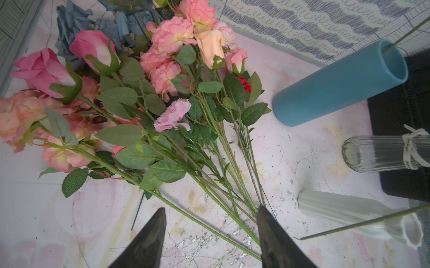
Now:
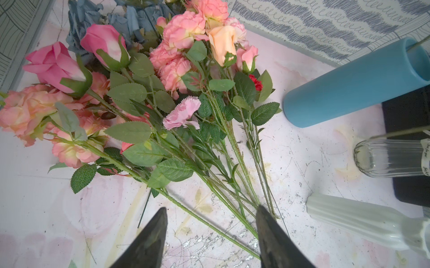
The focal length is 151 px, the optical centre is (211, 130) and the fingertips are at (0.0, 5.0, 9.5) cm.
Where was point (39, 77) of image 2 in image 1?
[27, 83]
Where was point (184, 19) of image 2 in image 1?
[173, 24]
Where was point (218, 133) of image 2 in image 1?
[209, 134]
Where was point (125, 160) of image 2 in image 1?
[118, 163]
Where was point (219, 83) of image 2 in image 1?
[208, 86]
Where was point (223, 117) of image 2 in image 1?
[214, 118]
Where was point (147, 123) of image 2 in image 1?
[138, 126]
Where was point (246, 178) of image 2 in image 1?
[237, 177]
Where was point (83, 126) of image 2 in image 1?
[73, 130]
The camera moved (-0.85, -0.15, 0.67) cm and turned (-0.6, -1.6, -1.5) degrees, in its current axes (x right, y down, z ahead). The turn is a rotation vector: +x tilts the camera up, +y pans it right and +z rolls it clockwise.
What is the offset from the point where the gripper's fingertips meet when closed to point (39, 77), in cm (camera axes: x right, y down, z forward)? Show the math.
In image 1: (27, 83)
Lens distortion: small
Corrected for the turn = (27, 83) rotated by (0.6, 1.6, 1.5) degrees = (38, 78)
Disparity in x = 38 − 39 = -1 px, too small to triangulate
Depth by eye ≈ 17.5 cm
Right of the camera ≈ -20.2 cm
Down from the camera ≈ -5.8 cm
Offset = (right, down, depth) − fingertips = (-20.2, -5.8, 17.5) − (0.0, 5.0, 9.5) = (-20.2, -10.8, 8.0) cm
Between the fingers? no
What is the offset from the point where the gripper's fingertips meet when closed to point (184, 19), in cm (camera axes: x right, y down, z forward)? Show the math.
In image 1: (173, 24)
Lens distortion: small
Corrected for the turn = (173, 24) rotated by (0.6, 1.6, 1.5) degrees = (180, 21)
Disparity in x = 180 − 184 = -4 px, too small to triangulate
Depth by eye ≈ 20.7 cm
Right of the camera ≈ -3.7 cm
Down from the camera ≈ -14.4 cm
Offset = (right, down, depth) − fingertips = (-3.7, -14.4, 20.7) − (0.0, 5.0, 9.5) = (-3.7, -19.4, 11.2) cm
Between the fingers? no
